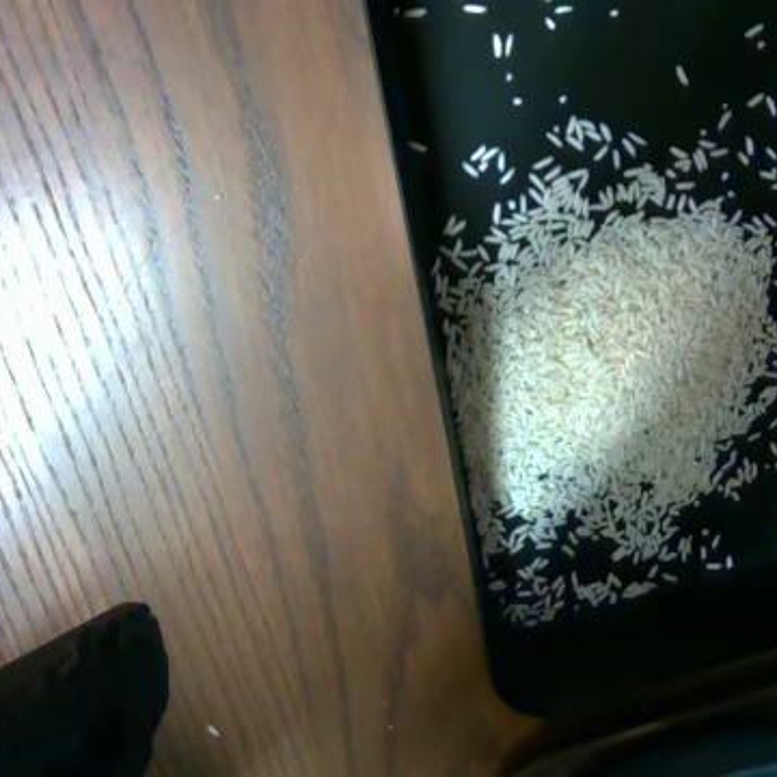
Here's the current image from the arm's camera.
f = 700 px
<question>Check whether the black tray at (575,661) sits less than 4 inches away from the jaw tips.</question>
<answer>no</answer>
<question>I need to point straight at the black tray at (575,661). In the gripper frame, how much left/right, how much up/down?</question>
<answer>1.3 inches right and 5.9 inches down</answer>
